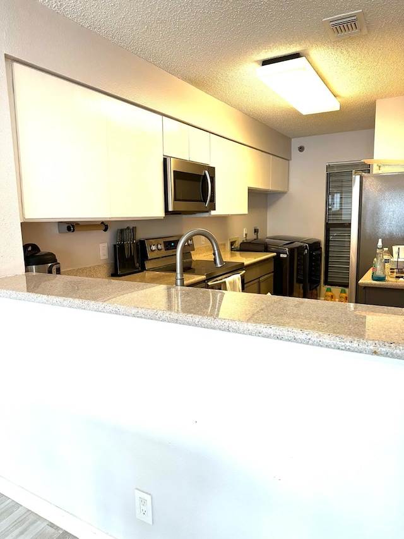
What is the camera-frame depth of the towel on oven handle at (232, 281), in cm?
298.9
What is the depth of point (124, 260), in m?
2.682
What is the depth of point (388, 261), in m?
2.793
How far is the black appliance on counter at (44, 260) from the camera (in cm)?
189.5
